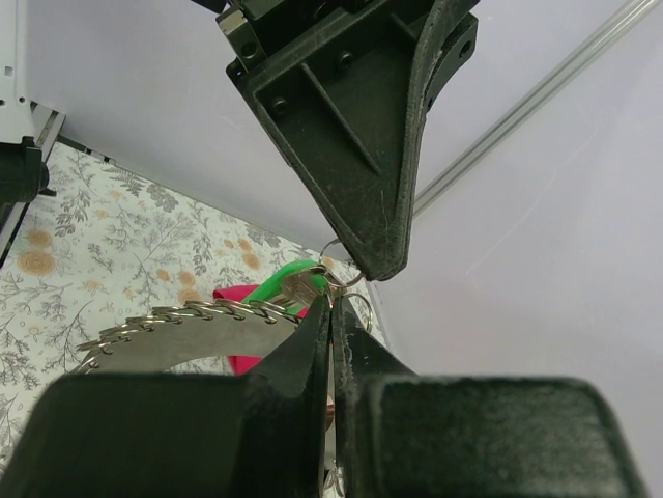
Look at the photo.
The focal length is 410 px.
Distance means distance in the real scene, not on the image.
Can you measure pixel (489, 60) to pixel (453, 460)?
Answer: About 35.4 in.
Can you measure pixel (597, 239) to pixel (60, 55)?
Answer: About 36.5 in.
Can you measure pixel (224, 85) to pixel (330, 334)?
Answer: About 27.9 in.
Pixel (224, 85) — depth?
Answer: About 28.1 in.
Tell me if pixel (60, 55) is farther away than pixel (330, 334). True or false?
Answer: True.
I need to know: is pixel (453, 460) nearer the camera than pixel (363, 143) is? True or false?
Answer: True.
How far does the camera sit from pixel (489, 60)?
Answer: About 30.9 in.
